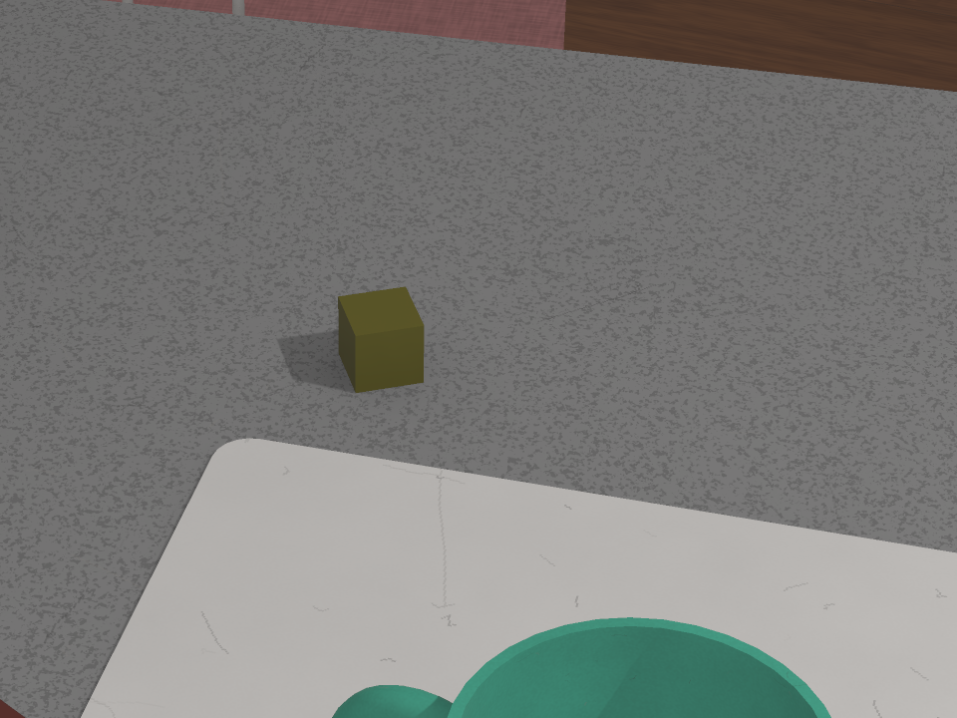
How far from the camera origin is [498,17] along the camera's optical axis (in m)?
2.49

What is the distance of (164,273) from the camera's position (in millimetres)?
890

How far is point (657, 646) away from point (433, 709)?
54mm

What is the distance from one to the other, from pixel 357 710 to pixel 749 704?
0.294ft

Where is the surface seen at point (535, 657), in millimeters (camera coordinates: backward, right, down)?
(-624, 13, 68)

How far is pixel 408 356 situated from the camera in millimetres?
839

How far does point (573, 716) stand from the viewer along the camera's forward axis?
2.103 feet

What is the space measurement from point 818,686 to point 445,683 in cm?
10.0

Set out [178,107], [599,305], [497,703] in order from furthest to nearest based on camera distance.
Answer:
[178,107]
[599,305]
[497,703]

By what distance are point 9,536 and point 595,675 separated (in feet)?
0.72

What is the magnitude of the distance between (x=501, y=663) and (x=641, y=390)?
241 millimetres

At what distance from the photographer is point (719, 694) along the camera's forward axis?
633 mm

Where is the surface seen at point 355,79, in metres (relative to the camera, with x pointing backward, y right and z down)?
(-0.993, -0.044, -0.101)

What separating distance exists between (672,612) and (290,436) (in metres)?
0.14

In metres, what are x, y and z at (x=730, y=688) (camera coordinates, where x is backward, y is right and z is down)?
(-0.630, 0.058, 0.075)

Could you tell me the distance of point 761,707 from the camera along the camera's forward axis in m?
0.63

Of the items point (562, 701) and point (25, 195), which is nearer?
point (562, 701)

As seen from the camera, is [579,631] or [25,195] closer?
[579,631]

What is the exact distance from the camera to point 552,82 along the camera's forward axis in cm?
99.5

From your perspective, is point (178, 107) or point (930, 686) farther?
point (178, 107)

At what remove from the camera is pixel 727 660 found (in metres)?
0.63

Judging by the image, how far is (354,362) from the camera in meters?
0.84

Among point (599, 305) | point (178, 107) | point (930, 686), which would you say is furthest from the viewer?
point (178, 107)
